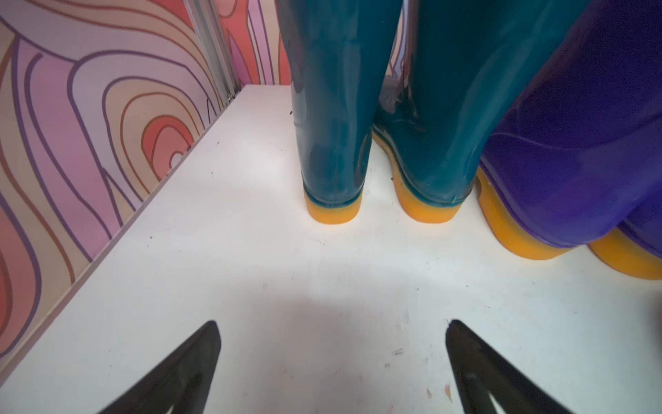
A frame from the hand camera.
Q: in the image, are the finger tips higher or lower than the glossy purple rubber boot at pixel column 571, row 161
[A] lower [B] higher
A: [A]
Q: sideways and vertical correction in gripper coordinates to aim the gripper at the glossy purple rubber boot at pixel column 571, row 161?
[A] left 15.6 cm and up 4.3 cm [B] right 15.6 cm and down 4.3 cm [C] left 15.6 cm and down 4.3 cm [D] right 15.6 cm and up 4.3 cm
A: [D]
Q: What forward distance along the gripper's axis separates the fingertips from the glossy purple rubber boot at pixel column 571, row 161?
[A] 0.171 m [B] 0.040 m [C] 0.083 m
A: [C]
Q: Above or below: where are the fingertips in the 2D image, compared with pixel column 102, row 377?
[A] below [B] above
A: [B]
